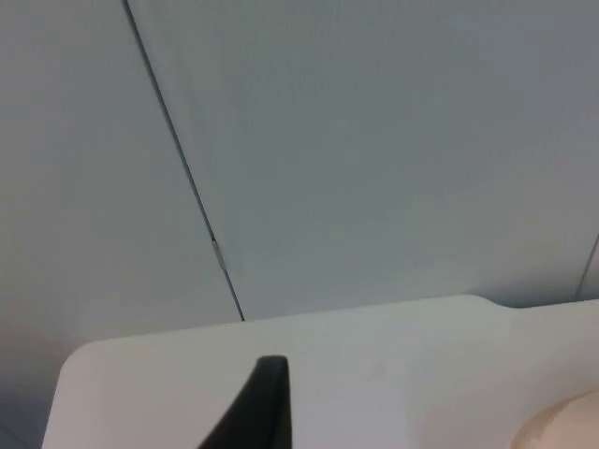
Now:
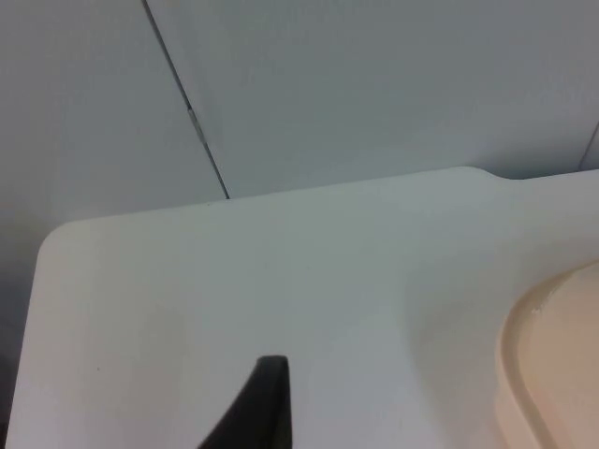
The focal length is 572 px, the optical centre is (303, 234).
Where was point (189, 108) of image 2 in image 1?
[213, 239]
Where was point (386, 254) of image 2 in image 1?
[394, 378]
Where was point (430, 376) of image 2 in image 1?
out of view
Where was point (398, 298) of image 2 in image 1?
[407, 423]
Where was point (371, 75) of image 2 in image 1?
[376, 213]
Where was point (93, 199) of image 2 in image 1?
[117, 321]
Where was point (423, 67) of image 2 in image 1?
[423, 207]
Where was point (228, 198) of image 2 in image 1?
[244, 320]
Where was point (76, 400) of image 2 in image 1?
out of view
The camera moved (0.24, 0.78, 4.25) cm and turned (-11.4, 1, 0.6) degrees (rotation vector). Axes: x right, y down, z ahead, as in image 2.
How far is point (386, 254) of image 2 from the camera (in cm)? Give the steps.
Same point in image 1: (394, 378)
Lens distortion: small
Without the rotation = (394, 378) rotated by (11.4, -1, -0.6) degrees = (382, 260)
Disparity in y = 260 − 254 = 6 px, too small to triangulate
Depth ≈ 58.7 cm
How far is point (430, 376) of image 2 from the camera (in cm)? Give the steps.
Same point in image 1: out of view, so can't triangulate
Depth ≈ 51.7 cm
